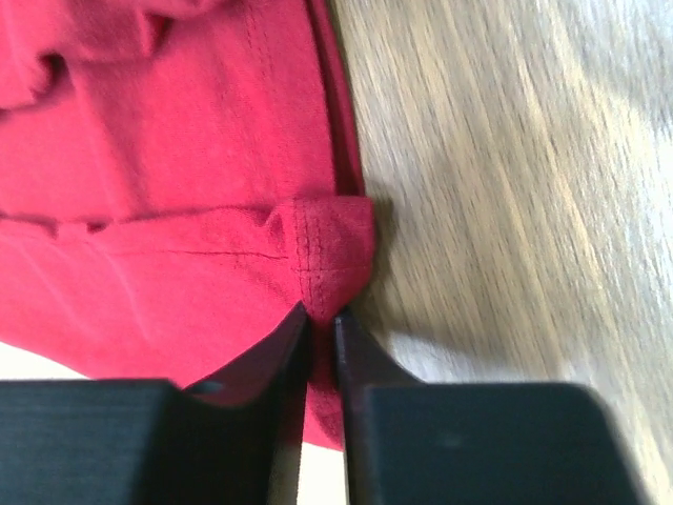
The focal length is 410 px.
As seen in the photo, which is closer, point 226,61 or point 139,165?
point 226,61

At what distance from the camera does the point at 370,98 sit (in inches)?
4.89

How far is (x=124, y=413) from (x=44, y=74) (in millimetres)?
195

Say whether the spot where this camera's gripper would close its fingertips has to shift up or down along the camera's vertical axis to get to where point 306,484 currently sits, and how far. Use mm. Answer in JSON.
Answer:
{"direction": "down", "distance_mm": 84}

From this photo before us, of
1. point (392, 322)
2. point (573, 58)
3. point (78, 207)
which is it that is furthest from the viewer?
point (78, 207)

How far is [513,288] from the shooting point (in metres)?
0.121

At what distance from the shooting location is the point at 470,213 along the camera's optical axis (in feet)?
0.394

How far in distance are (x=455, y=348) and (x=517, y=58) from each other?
8.7cm

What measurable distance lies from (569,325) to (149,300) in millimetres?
168

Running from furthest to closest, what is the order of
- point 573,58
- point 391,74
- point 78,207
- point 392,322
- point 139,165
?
point 78,207
point 139,165
point 392,322
point 391,74
point 573,58

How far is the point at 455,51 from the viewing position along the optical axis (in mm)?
109

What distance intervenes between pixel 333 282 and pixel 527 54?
0.266 ft

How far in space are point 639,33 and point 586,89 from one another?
0.046 feet

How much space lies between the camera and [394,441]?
0.031m

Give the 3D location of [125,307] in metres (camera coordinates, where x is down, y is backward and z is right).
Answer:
(0.025, -0.207, -0.108)

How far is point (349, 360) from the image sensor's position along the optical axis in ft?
0.297

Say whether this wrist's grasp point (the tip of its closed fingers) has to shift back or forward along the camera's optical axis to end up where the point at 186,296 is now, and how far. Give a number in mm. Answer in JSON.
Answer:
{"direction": "forward", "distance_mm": 28}

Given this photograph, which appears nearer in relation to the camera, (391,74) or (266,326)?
(391,74)

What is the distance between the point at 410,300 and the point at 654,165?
7.5cm

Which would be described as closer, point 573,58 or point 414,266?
point 573,58

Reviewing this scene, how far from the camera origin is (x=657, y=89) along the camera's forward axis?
91 mm

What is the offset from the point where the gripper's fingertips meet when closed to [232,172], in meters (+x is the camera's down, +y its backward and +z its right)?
(-0.050, -0.004, -0.033)

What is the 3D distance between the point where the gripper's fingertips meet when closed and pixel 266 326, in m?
0.027

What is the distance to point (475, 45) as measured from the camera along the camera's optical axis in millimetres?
106

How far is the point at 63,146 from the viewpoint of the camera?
194 millimetres

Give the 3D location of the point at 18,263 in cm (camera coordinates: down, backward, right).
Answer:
(0.4, -24.2, -19.1)

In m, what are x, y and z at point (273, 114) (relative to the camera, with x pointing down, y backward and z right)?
(-0.047, -0.135, -0.021)
